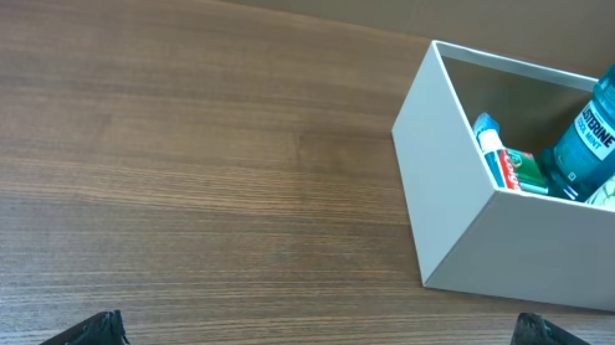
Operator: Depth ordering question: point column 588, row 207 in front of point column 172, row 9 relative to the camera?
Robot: yes
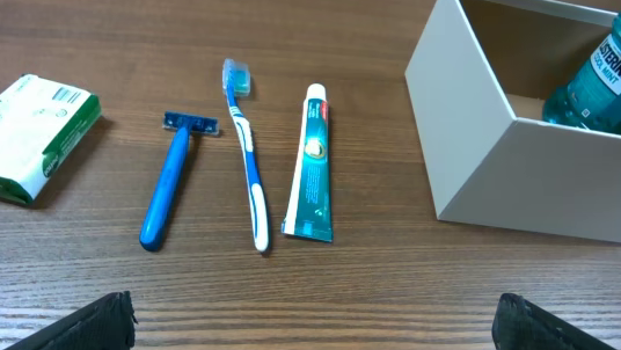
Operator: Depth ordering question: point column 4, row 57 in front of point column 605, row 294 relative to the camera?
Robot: no
